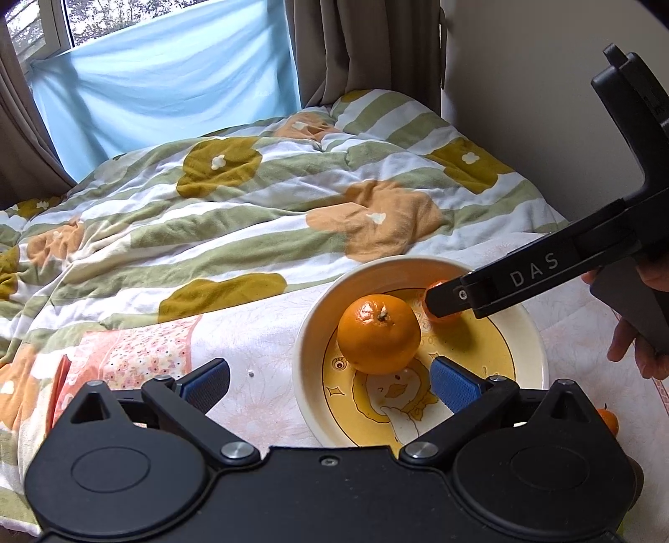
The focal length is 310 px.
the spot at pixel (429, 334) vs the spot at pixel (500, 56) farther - the spot at pixel (500, 56)
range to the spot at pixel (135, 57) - 83 cm
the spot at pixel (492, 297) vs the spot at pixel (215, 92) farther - the spot at pixel (215, 92)
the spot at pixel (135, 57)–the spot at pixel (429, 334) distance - 146 cm
